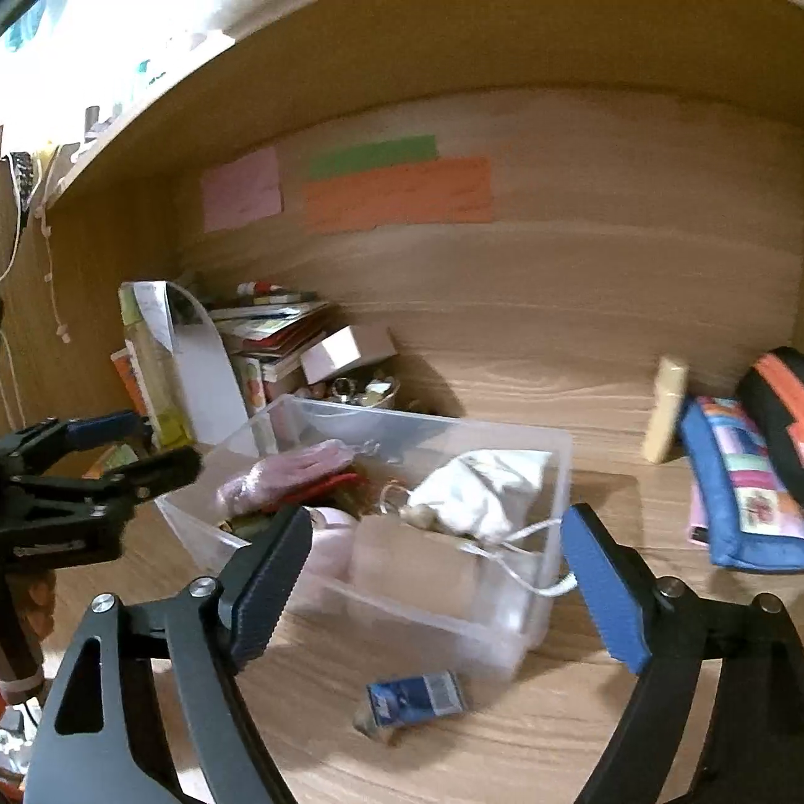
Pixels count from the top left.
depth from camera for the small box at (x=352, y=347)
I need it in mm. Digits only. 347
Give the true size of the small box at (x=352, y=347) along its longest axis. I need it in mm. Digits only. 96
